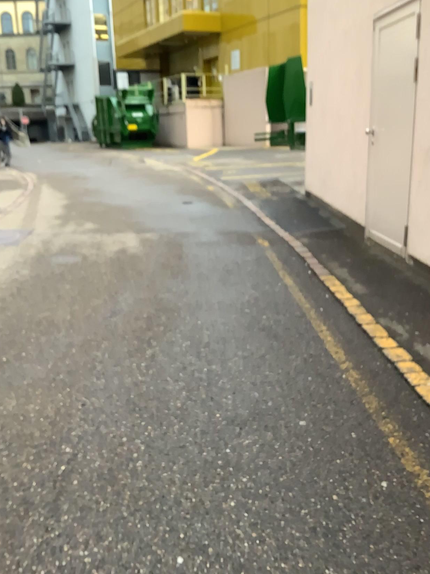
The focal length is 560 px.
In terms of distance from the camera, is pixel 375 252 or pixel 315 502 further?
pixel 375 252

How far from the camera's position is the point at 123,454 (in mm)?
2283

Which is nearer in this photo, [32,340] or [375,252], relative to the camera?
[32,340]

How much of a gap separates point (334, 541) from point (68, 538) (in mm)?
869

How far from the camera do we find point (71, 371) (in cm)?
300

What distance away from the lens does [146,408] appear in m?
2.64

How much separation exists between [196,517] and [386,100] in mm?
4187

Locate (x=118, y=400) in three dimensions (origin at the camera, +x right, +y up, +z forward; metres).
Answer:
(-0.47, -0.55, 2.71)

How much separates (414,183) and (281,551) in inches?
132

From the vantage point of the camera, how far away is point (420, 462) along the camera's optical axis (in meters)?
2.26

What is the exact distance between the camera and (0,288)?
14.4 ft

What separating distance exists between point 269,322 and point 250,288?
662 mm

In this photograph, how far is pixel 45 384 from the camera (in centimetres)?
287

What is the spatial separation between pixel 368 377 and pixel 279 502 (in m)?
1.14

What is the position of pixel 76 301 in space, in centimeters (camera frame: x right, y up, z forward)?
(-100, -10, 402)

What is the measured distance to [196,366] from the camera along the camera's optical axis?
10.00 feet

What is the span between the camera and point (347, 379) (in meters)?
2.94

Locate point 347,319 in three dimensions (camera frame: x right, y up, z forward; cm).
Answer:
(88, -22, 373)

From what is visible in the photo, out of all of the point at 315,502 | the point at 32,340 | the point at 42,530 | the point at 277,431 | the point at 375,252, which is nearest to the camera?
the point at 42,530

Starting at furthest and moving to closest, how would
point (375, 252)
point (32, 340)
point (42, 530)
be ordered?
point (375, 252) > point (32, 340) > point (42, 530)

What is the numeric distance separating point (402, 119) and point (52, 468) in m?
3.95

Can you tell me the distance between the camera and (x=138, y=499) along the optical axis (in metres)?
2.04
